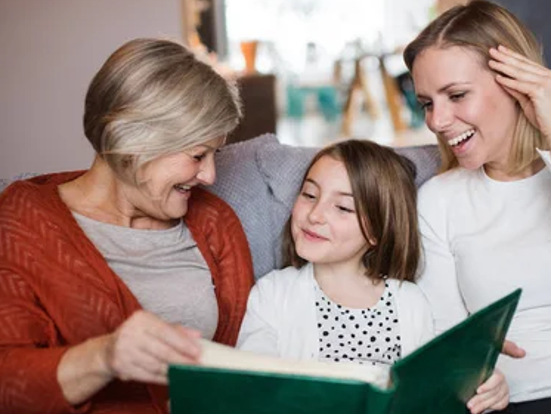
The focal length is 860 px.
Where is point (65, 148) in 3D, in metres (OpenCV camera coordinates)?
(-1.19, -0.33, 4.98)

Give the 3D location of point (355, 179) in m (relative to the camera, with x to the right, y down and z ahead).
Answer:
(0.16, -0.05, 1.67)

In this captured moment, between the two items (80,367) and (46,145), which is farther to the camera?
(46,145)

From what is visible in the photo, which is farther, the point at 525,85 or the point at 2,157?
the point at 2,157

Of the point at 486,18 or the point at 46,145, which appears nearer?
the point at 486,18

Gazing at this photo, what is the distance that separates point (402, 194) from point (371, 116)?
349 inches

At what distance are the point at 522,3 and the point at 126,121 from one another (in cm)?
312

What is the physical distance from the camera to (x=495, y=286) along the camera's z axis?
1.61 meters

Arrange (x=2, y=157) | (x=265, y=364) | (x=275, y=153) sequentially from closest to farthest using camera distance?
(x=265, y=364), (x=275, y=153), (x=2, y=157)

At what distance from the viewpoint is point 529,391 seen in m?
1.54

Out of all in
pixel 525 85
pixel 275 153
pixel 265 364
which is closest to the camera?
pixel 265 364

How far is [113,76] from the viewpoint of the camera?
1.45m

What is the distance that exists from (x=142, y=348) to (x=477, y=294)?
778 mm

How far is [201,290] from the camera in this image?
162 centimetres

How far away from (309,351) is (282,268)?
0.79 ft

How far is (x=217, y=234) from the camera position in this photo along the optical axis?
1705mm

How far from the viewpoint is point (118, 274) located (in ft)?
5.07

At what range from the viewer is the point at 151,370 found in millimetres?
1110

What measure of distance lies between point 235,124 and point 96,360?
0.54 m

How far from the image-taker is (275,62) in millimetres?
12011

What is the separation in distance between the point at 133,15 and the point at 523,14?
86.3 inches

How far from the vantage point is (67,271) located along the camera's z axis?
1402 mm

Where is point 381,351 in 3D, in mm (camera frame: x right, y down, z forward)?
(202, 274, 1625)
